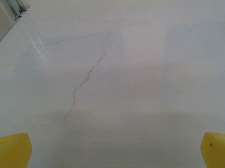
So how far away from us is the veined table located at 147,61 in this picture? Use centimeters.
22.1 centimeters
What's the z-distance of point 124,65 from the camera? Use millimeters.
224 millimeters
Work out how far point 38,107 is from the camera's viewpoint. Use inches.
8.0 inches
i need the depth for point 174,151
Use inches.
5.8 inches
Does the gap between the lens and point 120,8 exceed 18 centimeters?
yes
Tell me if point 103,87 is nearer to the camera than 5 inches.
no
